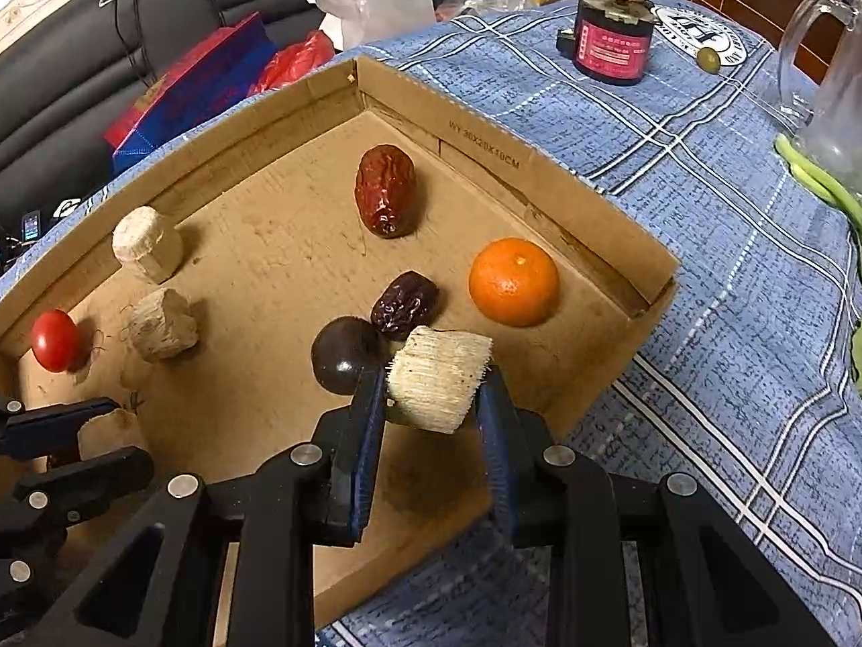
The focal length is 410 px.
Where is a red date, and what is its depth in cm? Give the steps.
Location: (386, 186)
Opposite edges: (355, 191), (417, 191)
Size in pixels = 417 - 355 = 62 px
Real size ≈ 2.7 cm
Depth = focal length · real size / size in pixels = 410 · 2.7 / 62 = 17.9 cm
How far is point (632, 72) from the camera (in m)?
0.242
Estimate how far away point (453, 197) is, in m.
0.192
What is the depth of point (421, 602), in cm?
10.1
